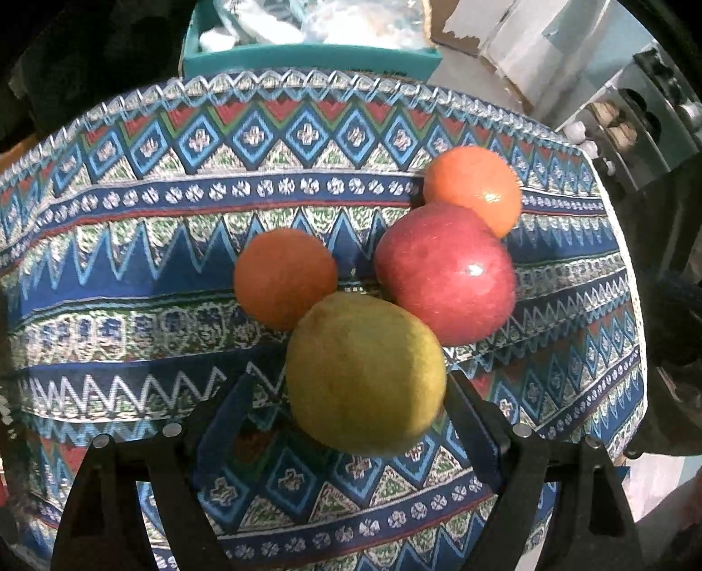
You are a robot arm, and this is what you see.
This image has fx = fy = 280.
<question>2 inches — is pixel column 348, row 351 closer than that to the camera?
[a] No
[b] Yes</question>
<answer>a</answer>
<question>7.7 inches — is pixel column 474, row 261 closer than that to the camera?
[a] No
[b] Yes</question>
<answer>b</answer>
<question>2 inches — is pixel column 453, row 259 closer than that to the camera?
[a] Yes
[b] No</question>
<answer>b</answer>
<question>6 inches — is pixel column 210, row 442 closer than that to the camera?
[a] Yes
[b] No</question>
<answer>a</answer>
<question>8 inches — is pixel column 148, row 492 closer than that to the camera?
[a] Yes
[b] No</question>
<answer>a</answer>
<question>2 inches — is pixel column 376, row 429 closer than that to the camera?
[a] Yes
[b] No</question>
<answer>b</answer>
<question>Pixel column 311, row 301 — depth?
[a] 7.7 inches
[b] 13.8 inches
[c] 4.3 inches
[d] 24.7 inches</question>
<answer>c</answer>
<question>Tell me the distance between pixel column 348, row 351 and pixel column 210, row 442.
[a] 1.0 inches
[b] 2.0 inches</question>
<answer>b</answer>
